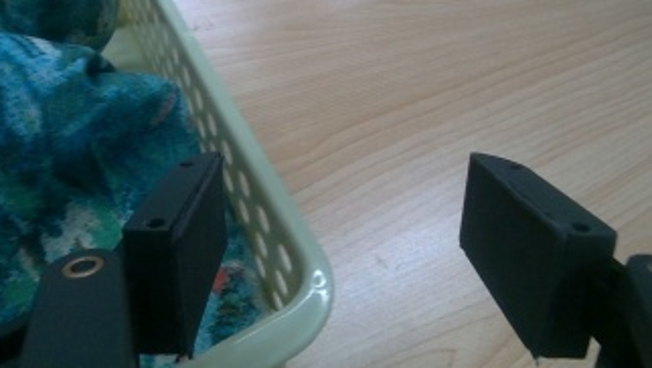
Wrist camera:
nearest to cam (point [296, 326]|point [650, 136]): Point [296, 326]
point [644, 237] farther than point [84, 191] by: 9.6 cm
depth reading for point [300, 172]: 23.2 cm
estimated depth of point [495, 114]: 27.5 cm
camera-to-point [288, 182] distance: 22.8 cm
Euclidean point [300, 172]–point [650, 136]: 21.8 cm
